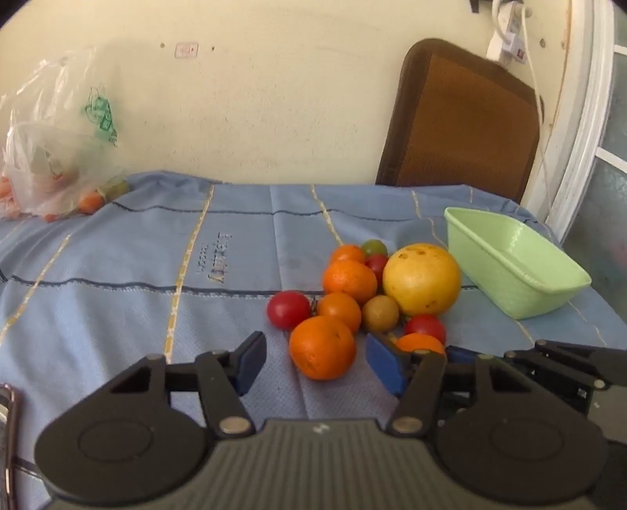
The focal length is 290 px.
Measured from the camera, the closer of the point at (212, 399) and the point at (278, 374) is the point at (212, 399).
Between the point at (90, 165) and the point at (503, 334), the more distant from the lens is the point at (90, 165).
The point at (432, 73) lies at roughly 35.2 centimeters from the camera.
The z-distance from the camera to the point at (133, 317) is 17.4 centimeters.
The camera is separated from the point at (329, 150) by 43.4 centimeters.
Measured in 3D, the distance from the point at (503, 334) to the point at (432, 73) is 38.3 centimeters.
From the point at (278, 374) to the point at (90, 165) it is 38.3 centimeters.
